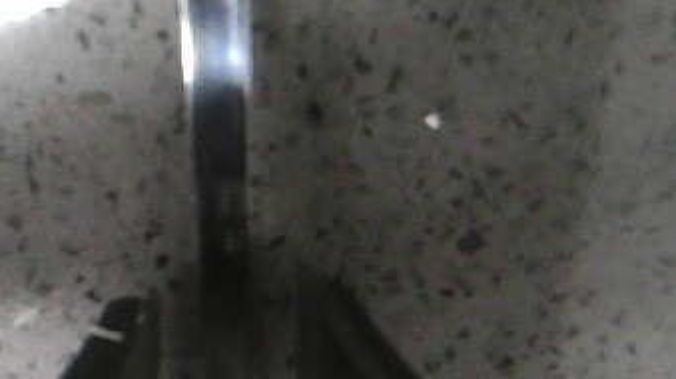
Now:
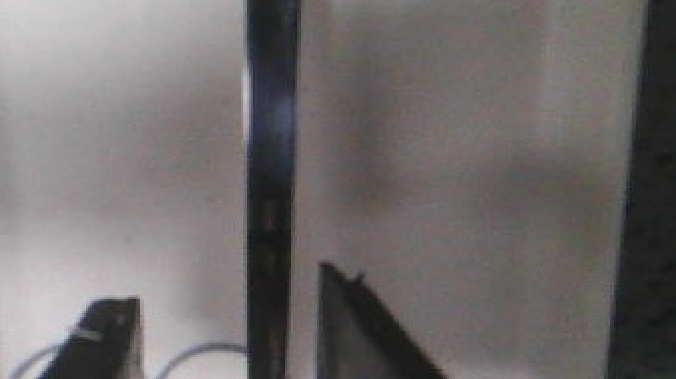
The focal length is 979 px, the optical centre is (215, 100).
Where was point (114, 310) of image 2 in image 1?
on the gripper
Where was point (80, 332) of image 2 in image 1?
on the gripper
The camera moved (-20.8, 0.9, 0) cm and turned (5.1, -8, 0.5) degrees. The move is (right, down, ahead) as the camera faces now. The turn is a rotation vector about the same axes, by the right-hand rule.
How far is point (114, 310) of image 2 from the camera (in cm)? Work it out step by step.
Match in image 1: it moves with the camera, so can't triangulate
Depth ≈ 10.9 cm
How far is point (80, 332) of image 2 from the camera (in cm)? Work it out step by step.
Match in image 1: it moves with the camera, so can't triangulate
Depth ≈ 10.2 cm
